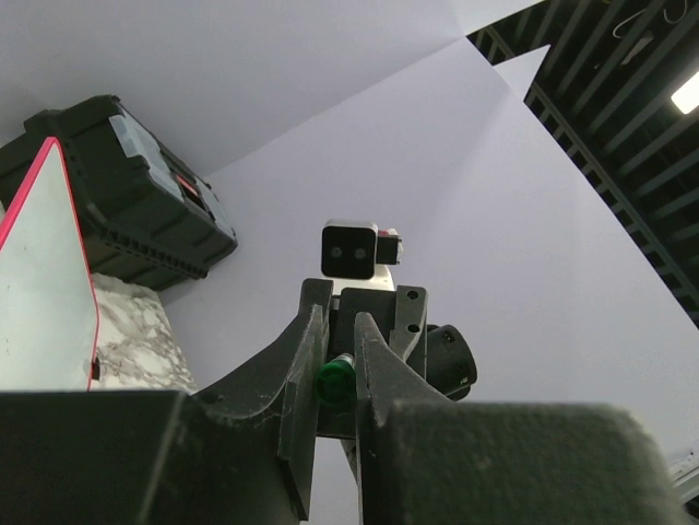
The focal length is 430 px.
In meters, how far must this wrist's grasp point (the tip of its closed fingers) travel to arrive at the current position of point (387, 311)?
0.141

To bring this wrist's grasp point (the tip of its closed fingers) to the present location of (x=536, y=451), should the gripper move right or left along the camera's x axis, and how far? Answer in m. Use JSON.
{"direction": "right", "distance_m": 0.021}

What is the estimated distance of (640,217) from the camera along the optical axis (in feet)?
10.386

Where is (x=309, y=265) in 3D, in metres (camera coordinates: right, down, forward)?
(-0.095, -0.006, 0.954)

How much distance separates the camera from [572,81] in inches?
130.77

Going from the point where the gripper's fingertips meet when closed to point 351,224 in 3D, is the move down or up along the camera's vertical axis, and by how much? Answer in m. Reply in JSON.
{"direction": "up", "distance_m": 0.051}

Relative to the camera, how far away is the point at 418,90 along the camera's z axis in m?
1.013

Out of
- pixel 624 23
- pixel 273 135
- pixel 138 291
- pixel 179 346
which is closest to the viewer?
pixel 138 291

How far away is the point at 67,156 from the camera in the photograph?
590 millimetres

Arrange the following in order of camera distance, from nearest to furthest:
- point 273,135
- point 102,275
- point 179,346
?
point 102,275, point 179,346, point 273,135

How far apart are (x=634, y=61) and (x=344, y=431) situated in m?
3.774

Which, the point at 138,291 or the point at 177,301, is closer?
the point at 138,291

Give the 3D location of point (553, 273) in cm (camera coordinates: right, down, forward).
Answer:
(41.9, 1.3, 88.8)

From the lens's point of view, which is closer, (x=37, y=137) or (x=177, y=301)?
(x=37, y=137)

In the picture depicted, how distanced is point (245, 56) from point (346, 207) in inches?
14.49

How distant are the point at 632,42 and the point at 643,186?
101.0cm

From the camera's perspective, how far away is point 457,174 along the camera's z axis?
3.151 ft

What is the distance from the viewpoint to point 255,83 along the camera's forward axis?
83.1 centimetres

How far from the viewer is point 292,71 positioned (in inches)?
33.59

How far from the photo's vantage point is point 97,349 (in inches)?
25.07

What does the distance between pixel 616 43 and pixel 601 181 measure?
39.09 inches

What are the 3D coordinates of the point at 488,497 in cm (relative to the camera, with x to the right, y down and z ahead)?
(1.0, 1.7, 3.1)

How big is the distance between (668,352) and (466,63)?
2.504 feet

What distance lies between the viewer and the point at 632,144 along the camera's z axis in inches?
126.17

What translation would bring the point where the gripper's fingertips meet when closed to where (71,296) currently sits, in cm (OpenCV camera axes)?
(-31.5, 1.5, 33.6)

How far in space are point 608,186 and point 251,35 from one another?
323.0 centimetres

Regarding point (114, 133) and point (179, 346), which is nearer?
point (114, 133)
